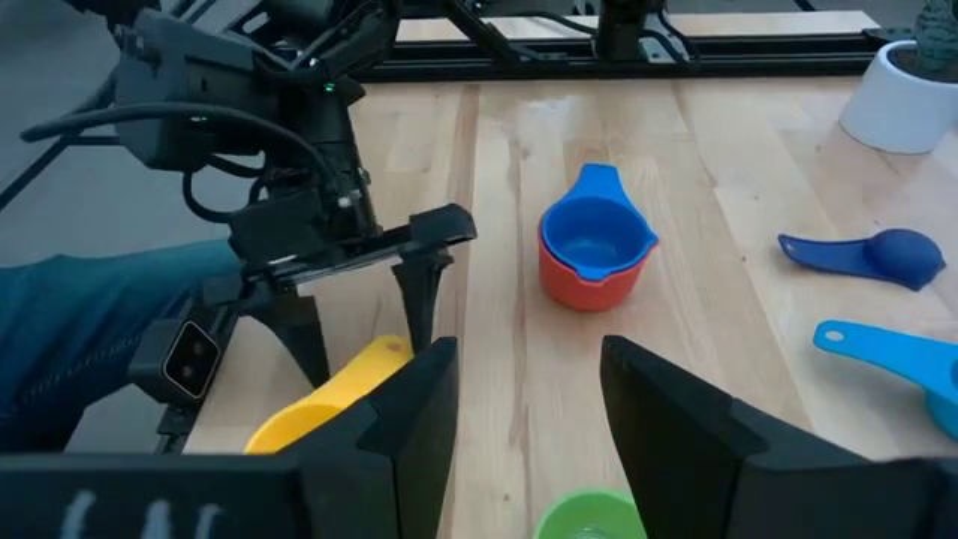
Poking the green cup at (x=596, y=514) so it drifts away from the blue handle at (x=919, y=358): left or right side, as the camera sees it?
Right

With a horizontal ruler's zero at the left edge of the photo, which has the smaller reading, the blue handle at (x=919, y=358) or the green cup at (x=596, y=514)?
The green cup

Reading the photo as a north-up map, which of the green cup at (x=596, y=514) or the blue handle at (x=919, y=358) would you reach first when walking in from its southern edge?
The green cup

